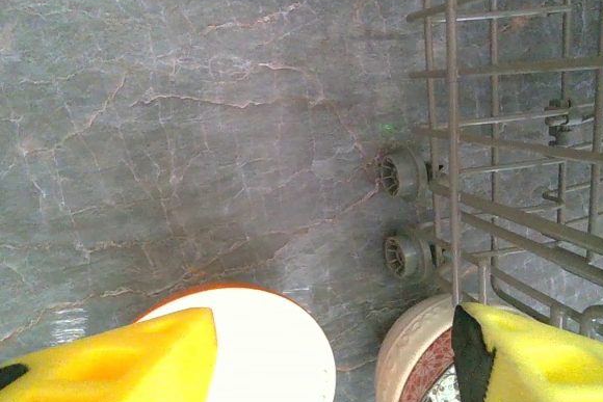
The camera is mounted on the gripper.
What lateral and vertical jog brings the TCP onto the line toward the outer bowl located at 265,360, in inches? Answer: 1.3 inches to the left, 3.9 inches down.
tool tip to the inner bowl located at 411,381, distance please
In inches, please. Answer: Approx. 6.0 inches.
Is the outer bowl located at 265,360 still farther away than 2 inches along the line the tool tip is pointing? Answer: Yes.
